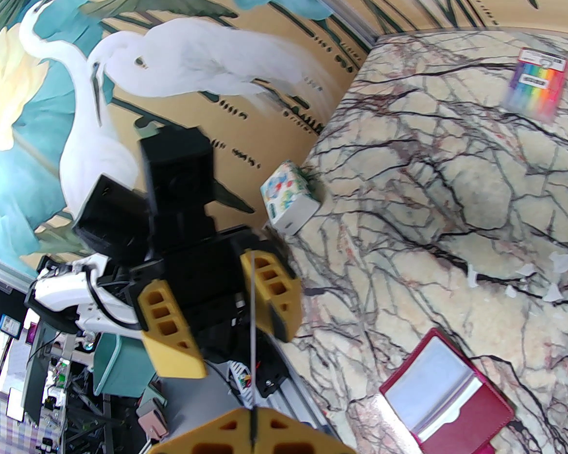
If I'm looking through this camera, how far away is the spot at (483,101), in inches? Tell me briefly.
The spot at (483,101) lies at roughly 15.6 inches from the camera.

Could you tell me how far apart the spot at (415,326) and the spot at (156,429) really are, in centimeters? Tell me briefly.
The Euclidean distance from the spot at (415,326) to the spot at (156,429) measures 71.9 centimeters.

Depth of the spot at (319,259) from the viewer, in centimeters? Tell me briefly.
The spot at (319,259) is at a depth of 56.0 centimeters.

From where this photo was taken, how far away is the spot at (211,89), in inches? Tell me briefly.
The spot at (211,89) has a depth from the camera of 26.6 inches.

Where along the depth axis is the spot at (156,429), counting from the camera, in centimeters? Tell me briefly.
The range from the camera to the spot at (156,429) is 68.4 centimeters.

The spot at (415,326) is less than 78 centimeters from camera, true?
yep

